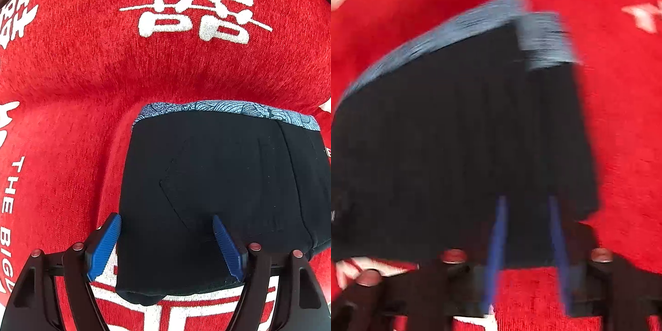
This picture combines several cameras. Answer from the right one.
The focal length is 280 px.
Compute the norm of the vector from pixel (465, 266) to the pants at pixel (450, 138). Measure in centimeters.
It's about 14.3 centimeters.
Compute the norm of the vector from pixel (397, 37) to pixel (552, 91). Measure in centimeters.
It's about 20.8 centimeters.
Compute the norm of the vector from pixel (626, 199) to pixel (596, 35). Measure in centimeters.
It's about 13.4 centimeters.
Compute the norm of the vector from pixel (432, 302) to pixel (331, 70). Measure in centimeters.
It's about 40.4 centimeters.
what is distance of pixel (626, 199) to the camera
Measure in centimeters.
18.2 centimeters, roughly.
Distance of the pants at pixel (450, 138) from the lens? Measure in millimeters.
216 millimeters from the camera.
